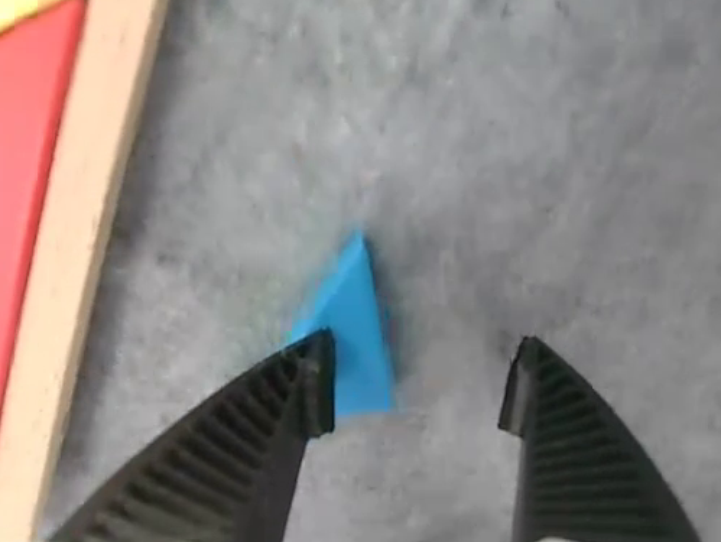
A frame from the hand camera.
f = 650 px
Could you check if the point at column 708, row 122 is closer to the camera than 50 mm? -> no
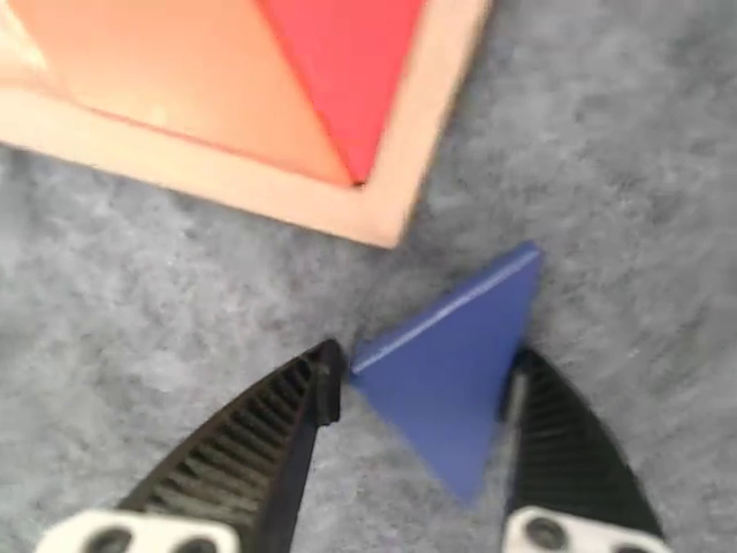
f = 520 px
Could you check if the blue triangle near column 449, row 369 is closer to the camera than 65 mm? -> no
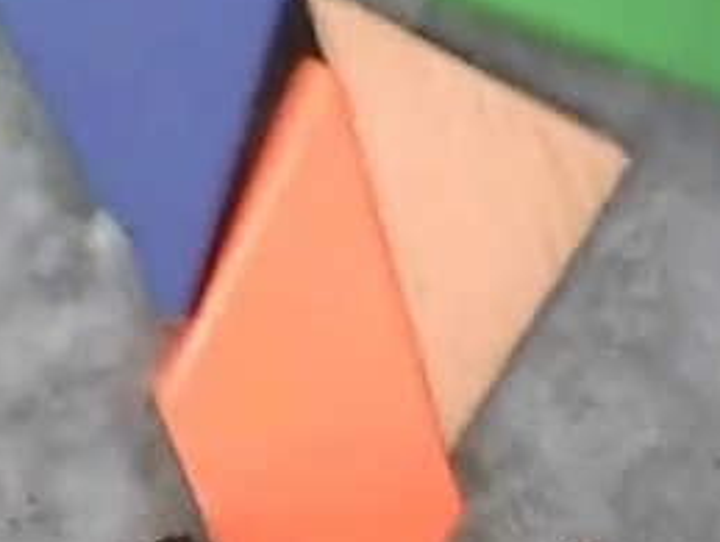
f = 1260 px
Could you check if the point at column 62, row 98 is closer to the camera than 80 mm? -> no
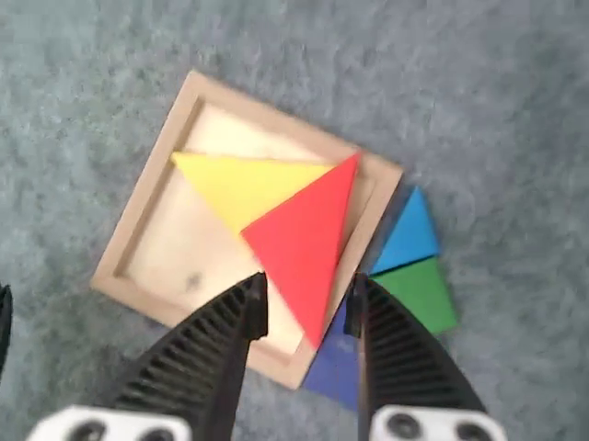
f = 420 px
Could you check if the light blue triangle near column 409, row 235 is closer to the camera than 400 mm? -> yes
